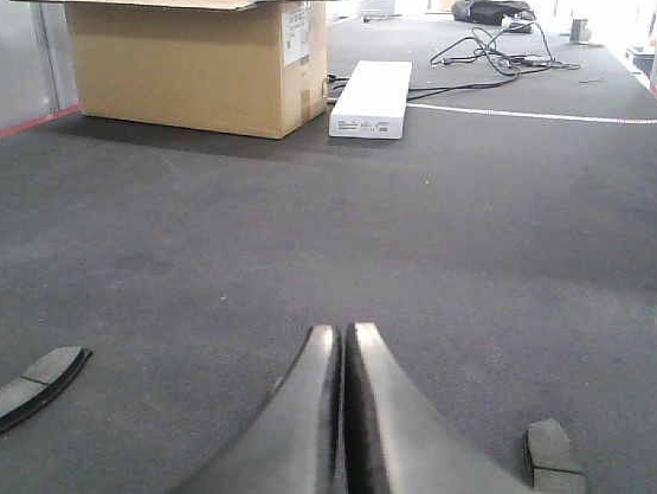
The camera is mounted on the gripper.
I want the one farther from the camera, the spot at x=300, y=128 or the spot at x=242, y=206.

The spot at x=300, y=128.

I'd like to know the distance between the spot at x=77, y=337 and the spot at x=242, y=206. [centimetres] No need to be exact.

32 cm.

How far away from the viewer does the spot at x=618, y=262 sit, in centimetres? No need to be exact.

68 cm.

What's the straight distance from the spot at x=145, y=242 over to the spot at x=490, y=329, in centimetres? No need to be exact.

42 cm.

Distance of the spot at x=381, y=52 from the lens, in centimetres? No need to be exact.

212 cm.

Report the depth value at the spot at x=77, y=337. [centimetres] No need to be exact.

55 cm.

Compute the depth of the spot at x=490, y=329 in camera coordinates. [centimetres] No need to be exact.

56 cm.

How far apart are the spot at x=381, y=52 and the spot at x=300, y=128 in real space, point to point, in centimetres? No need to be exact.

109 cm.

